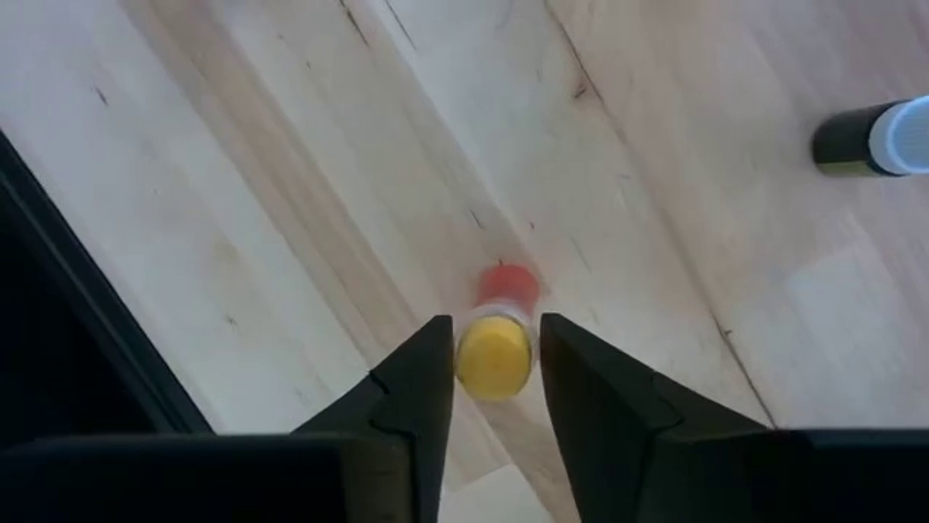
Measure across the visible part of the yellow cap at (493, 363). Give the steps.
Actual size ≈ 1.7 cm
Edges: (493, 317), (493, 400)
Size in pixels = 400 - 317 = 83 px
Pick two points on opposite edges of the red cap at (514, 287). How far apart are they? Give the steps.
Actual size ≈ 2.0 cm
Edges: (481, 281), (539, 293)
Size in pixels = sqrt((539 - 481)^2 + (293 - 281)^2) = 59 px
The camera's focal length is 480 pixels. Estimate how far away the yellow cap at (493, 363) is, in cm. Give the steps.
Distance = focal length * actual size / size in pixels = 480 * 1.7 / 83 = 9.8 cm
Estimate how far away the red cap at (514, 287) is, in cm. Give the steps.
Distance = focal length * actual size / size in pixels = 480 * 2.0 / 59 = 16.3 cm
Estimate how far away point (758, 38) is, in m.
0.136
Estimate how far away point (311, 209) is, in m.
0.163
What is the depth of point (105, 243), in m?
0.176
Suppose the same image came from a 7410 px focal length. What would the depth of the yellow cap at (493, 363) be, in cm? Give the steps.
Distance = focal length * actual size / size in pixels = 7410 * 1.7 / 83 = 151.8 cm
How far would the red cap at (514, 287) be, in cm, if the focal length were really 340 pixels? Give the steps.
Distance = focal length * actual size / size in pixels = 340 * 2.0 / 59 = 11.5 cm
